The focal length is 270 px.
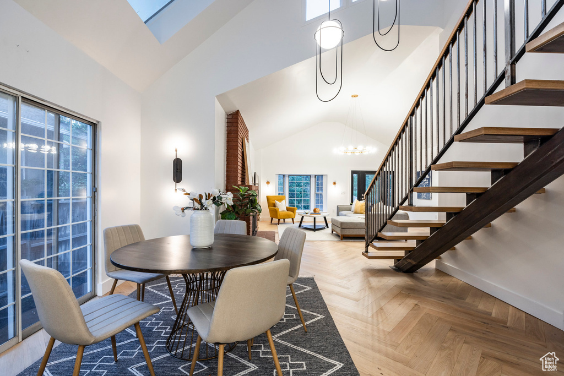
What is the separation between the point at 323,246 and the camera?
18.0 ft

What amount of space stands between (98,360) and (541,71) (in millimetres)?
4327

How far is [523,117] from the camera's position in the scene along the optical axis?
2668 mm

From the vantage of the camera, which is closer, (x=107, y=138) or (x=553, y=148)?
(x=553, y=148)

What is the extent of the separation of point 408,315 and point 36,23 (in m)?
4.04

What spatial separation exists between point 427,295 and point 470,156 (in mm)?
1807

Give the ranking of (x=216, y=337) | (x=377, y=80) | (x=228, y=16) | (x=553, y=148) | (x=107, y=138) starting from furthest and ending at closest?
1. (x=377, y=80)
2. (x=228, y=16)
3. (x=107, y=138)
4. (x=553, y=148)
5. (x=216, y=337)

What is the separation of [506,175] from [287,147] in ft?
25.8

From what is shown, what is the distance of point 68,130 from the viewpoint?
105 inches

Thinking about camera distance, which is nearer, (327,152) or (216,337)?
(216,337)

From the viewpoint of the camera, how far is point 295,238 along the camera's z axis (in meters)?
2.26

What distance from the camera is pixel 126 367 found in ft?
5.81

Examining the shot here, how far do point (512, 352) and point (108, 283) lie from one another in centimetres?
384

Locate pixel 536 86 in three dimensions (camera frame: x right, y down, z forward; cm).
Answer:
(135, -54, 144)

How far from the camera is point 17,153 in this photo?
211 centimetres

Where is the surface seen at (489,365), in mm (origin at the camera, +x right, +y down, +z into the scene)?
(1379, 1180, 1791)

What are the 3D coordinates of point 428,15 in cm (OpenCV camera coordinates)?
(208, -246, 384)

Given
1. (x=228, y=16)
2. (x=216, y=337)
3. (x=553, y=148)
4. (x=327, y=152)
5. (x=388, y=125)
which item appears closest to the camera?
(x=216, y=337)

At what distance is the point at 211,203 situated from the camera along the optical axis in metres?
2.05

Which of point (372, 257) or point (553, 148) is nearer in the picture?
point (553, 148)

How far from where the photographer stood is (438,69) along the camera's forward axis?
2473 mm

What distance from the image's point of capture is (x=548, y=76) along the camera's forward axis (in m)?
2.42

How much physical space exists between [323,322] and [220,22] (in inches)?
154
